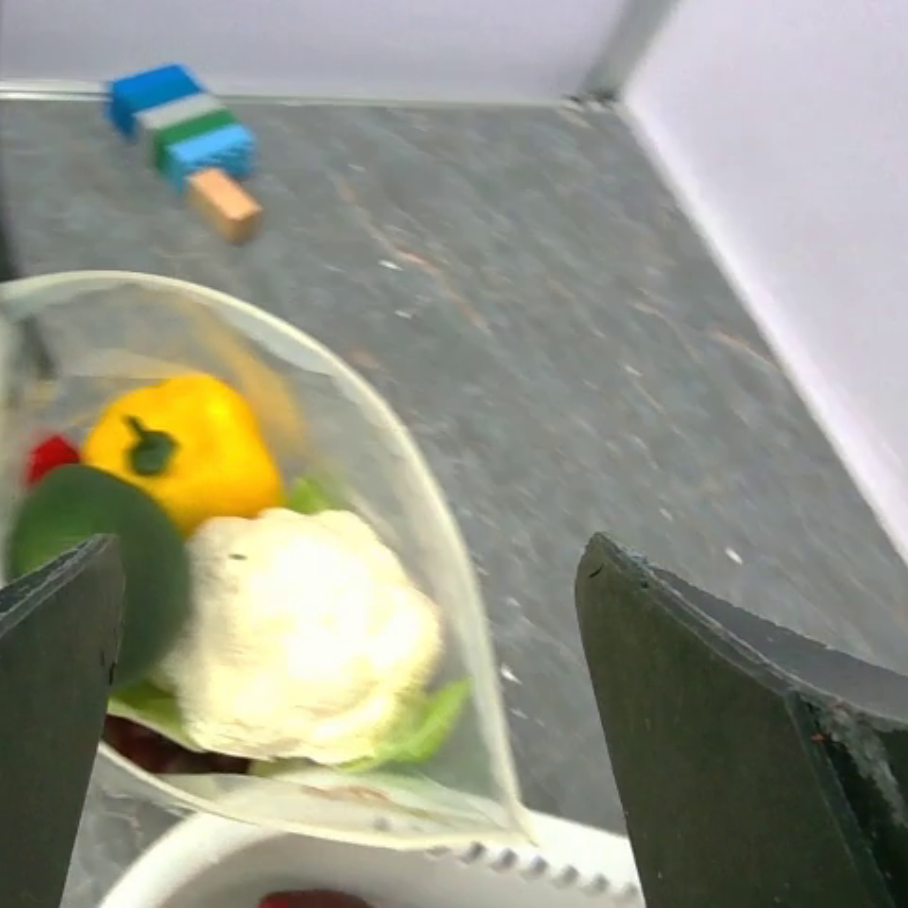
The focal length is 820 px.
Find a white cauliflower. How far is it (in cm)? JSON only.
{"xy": [299, 663], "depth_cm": 26.5}
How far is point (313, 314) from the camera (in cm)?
57.5
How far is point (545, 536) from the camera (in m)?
0.531
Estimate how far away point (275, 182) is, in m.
0.631
